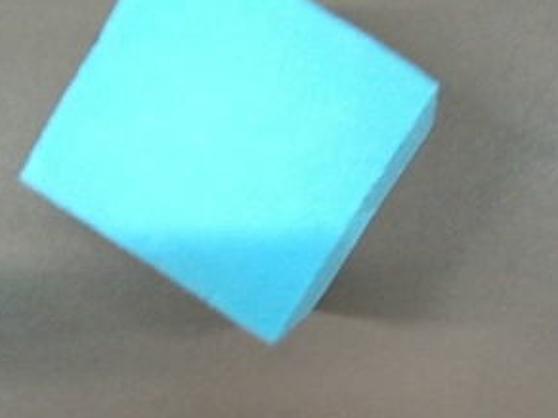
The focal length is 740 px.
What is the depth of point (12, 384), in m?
0.209
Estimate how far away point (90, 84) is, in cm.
14.0
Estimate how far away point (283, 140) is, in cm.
13.8
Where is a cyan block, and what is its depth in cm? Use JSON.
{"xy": [230, 136], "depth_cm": 13.9}
